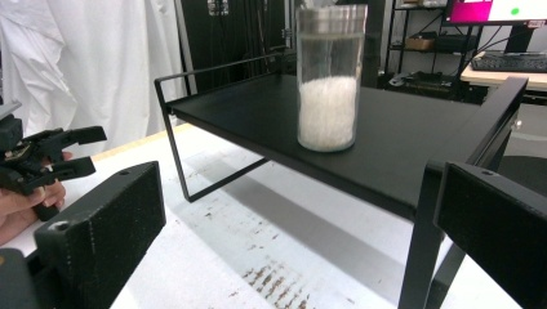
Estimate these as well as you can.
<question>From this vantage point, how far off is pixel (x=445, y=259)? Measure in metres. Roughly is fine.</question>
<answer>0.30 metres</answer>
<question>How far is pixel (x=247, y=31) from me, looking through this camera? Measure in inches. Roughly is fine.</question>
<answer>81 inches</answer>
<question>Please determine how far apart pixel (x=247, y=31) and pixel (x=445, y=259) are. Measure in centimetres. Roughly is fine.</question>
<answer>207 centimetres</answer>
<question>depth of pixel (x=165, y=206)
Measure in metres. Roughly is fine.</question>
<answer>0.41 metres</answer>
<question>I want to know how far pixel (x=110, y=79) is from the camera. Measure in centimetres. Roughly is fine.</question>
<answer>163 centimetres</answer>
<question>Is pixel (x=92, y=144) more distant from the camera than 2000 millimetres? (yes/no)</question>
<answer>no</answer>
